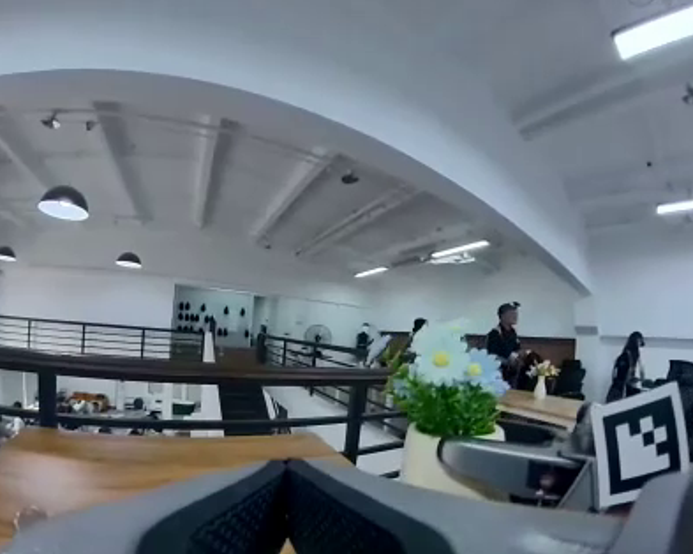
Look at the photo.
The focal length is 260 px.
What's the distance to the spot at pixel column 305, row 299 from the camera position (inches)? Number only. 297
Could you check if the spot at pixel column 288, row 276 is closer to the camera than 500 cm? No.
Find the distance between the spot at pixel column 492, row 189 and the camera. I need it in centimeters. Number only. 215
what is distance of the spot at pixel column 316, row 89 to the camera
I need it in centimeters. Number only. 133
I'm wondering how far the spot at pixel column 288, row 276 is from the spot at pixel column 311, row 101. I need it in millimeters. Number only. 6360
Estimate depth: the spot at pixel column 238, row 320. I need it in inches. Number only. 264
